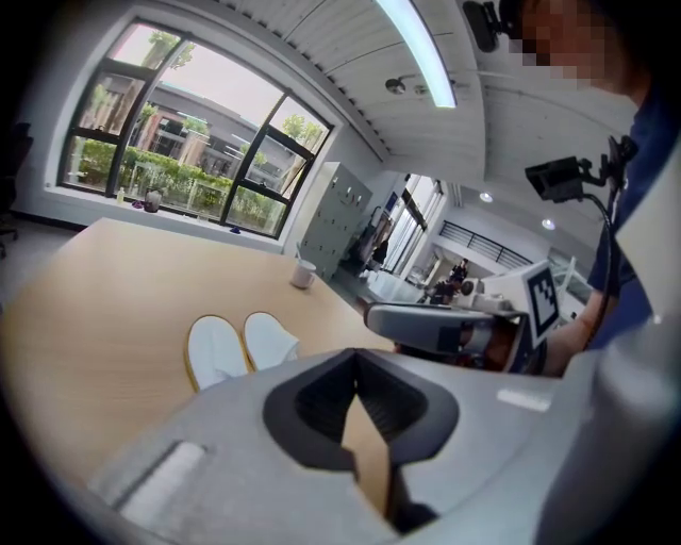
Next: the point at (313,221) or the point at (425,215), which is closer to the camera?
The point at (313,221)
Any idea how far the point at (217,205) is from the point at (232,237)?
1.7 feet
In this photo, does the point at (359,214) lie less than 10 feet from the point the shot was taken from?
Yes
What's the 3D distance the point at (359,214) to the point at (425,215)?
11.3 feet
